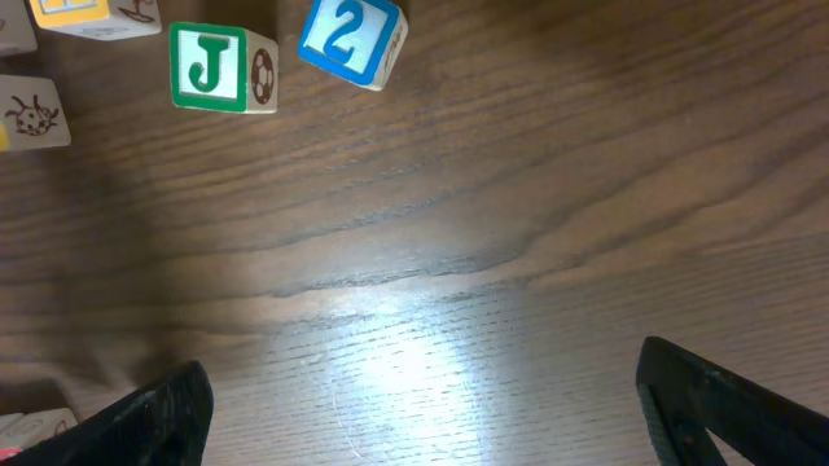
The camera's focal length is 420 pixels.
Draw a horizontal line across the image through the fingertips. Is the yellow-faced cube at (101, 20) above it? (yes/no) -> yes
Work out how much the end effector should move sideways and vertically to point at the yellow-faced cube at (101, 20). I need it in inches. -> left 5 in / up 3 in
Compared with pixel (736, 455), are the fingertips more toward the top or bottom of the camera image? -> top
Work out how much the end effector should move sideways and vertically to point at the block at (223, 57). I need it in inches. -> left 3 in / up 3 in
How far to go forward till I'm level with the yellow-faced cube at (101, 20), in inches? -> 4 in
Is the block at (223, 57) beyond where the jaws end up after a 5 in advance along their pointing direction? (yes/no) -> no
